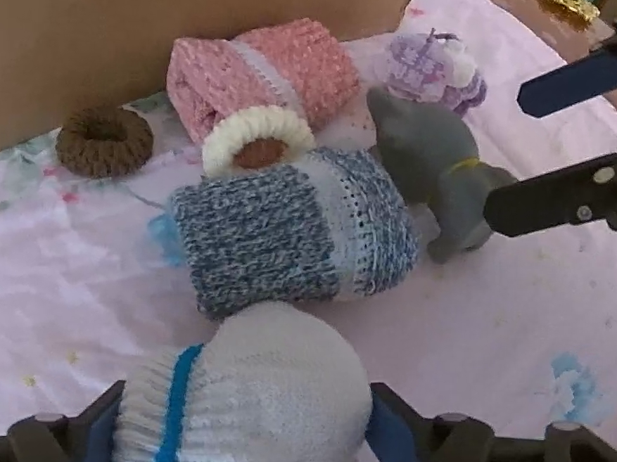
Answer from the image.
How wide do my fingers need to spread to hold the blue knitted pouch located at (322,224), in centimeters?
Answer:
I'd say 4.8 centimeters.
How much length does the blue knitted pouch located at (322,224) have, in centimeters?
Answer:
Around 7.6 centimeters, longest side.
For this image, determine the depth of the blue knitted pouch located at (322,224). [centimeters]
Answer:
It's 16.4 centimeters away.
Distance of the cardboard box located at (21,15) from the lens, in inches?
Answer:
It's about 6.5 inches away.
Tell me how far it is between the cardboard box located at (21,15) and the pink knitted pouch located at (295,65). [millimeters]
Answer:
Straight line: 119 millimeters.
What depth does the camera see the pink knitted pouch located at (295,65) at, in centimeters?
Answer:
Around 22.1 centimeters.
